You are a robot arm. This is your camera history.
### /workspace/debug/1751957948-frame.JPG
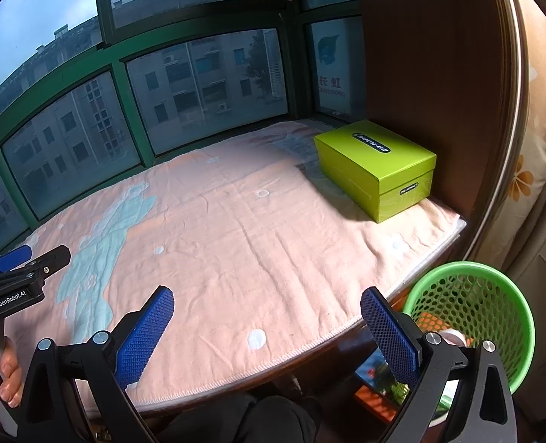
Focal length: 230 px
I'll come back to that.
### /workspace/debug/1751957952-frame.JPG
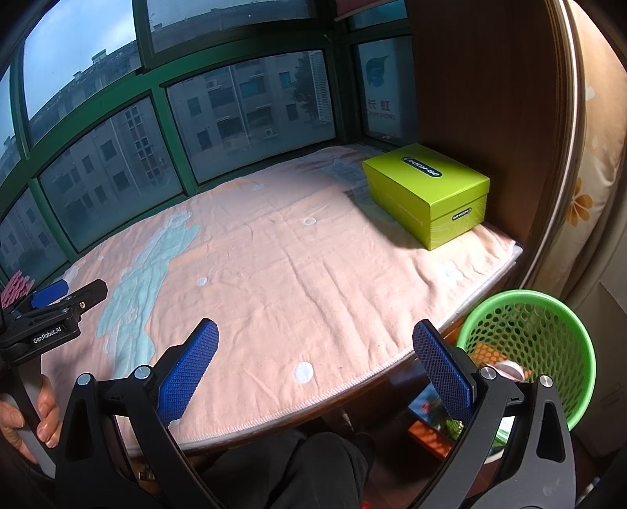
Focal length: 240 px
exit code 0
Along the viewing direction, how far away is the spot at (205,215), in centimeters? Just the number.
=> 58.6
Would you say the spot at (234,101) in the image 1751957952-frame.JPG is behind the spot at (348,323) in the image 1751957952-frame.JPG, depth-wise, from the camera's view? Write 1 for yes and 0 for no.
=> 1
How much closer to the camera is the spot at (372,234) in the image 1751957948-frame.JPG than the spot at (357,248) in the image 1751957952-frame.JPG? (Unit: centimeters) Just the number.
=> 5.3
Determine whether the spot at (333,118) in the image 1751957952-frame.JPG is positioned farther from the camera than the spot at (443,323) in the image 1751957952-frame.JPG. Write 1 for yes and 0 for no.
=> 1
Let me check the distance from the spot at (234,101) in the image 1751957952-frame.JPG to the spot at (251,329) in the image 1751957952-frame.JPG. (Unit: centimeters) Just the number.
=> 71.8
